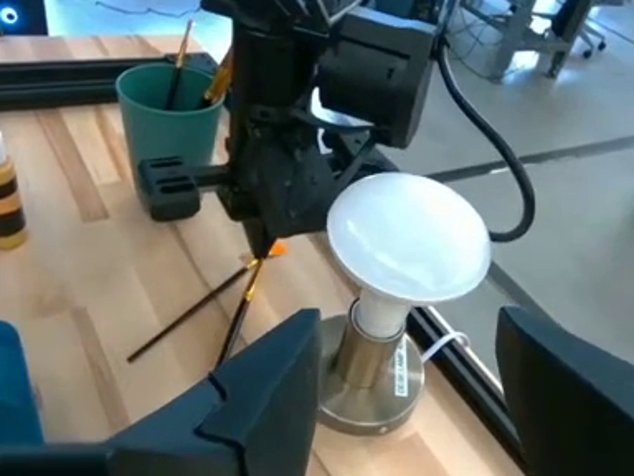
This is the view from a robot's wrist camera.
- What distance lies between the teal cup and the tips of the gripper?
a) 9.2 inches
b) 15.2 inches
- b
